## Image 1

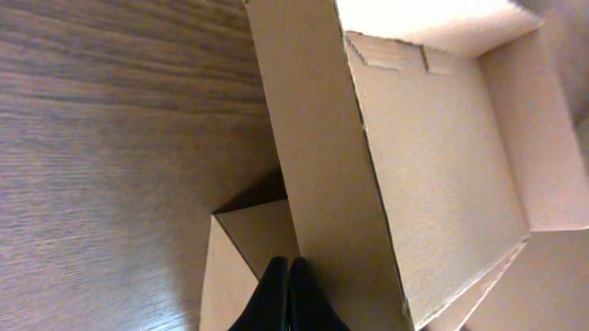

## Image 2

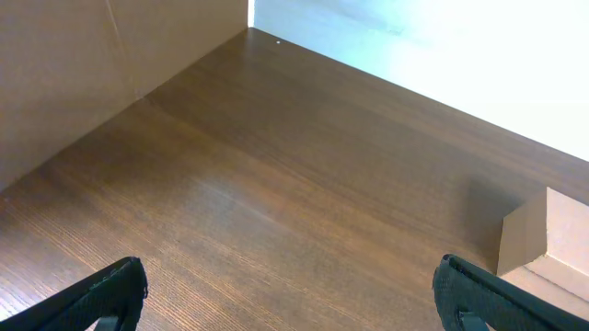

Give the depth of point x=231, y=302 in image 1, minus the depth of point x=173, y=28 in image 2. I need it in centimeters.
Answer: -45.9 centimetres
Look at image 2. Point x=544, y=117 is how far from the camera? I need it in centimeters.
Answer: 67.7 centimetres
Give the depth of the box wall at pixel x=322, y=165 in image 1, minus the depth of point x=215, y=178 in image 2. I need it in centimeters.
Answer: -42.0 centimetres
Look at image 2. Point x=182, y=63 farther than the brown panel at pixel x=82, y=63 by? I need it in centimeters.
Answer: 21.0 centimetres
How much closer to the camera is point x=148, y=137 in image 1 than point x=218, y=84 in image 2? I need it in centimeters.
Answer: 55.2 centimetres
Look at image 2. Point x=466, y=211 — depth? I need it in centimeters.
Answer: 54.2 centimetres
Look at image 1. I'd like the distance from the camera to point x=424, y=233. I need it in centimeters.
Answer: 13.3 centimetres
